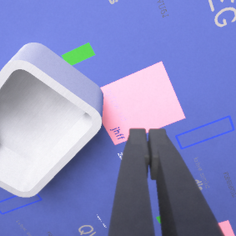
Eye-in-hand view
- spatial distance the tray seen at column 29, row 122 to pixel column 220, row 21: 190 millimetres.
- further back: the tray seen at column 29, row 122 or pixel column 223, row 13: The tray seen at column 29, row 122.
- farther from viewpoint pixel column 75, row 185 vs pixel column 220, row 21: Pixel column 75, row 185.
- pixel column 120, row 141 camera distance: 287 millimetres.
- pixel column 213, row 195 vs pixel column 51, row 58 closest: Pixel column 51, row 58.
- line length pixel column 213, row 195 to pixel column 51, row 58: 232 millimetres.
- direct distance pixel column 75, row 185–pixel column 120, row 141: 76 millimetres.
